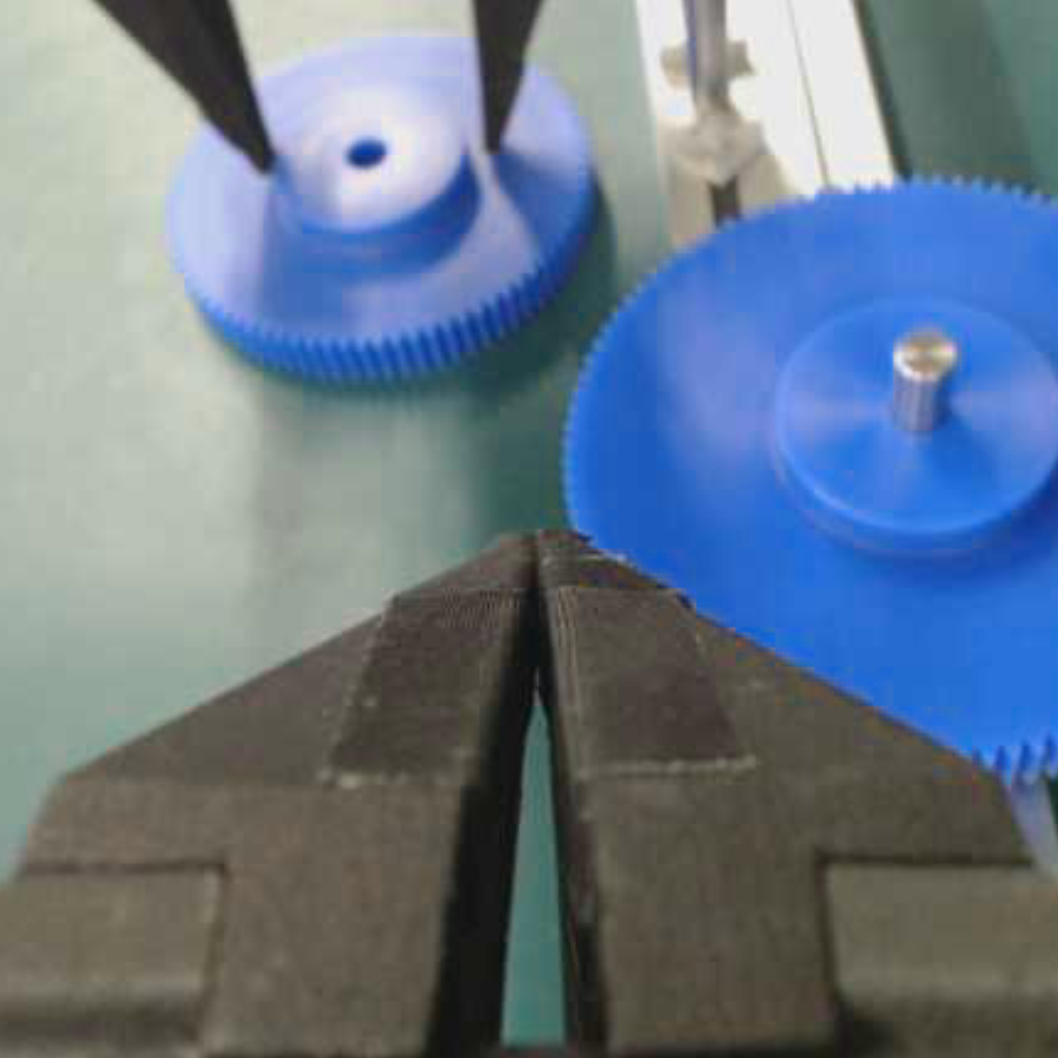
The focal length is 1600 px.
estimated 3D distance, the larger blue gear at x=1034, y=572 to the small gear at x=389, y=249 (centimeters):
19
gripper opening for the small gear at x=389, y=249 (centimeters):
12
